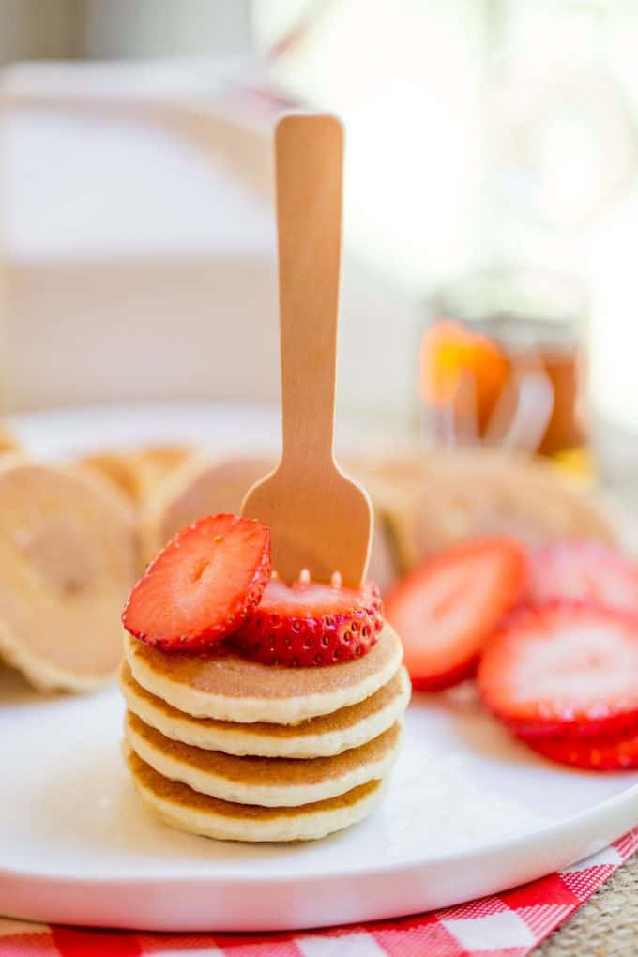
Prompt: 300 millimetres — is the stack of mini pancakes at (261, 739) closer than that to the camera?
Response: No.

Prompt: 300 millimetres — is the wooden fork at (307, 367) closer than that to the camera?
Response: No.

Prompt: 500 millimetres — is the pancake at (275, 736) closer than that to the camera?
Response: Yes.

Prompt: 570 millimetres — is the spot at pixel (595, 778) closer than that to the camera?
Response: Yes.

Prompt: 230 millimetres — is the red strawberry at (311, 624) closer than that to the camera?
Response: No.

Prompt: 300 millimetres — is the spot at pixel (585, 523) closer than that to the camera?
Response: No.

